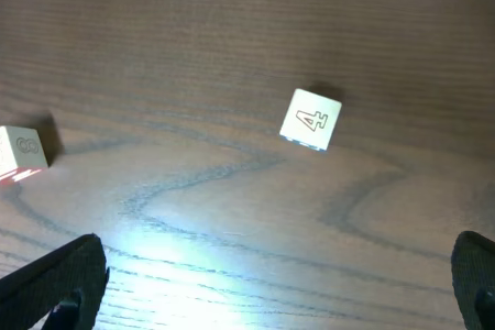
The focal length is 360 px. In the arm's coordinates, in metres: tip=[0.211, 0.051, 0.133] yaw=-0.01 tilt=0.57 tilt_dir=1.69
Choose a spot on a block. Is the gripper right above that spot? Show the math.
Block: at (6, 152)
Spot straight below the gripper: (292, 212)
Error right in the image ≈ -0.184 m
Error up in the image ≈ 0.038 m
Image right, in the arm's axes = (cos(yaw), sin(yaw)) = (cos(-0.01), sin(-0.01)) = (1.000, -0.010)
Image up, in the arm's axes = (-sin(yaw), cos(yaw)) = (0.010, 1.000)
Move = error right × image right + error up × image up = -0.184 × (1.000, -0.010) + 0.038 × (0.010, 1.000) = (-0.184, 0.040) m
Target = tip + move = (0.211, 0.051) + (-0.184, 0.040) = (0.027, 0.091) m
Length of the move = √((-0.184)² + 0.040²) = 0.188 m
Lined up (within 0.02 m)? 0.188 ≥ 0.02, so no
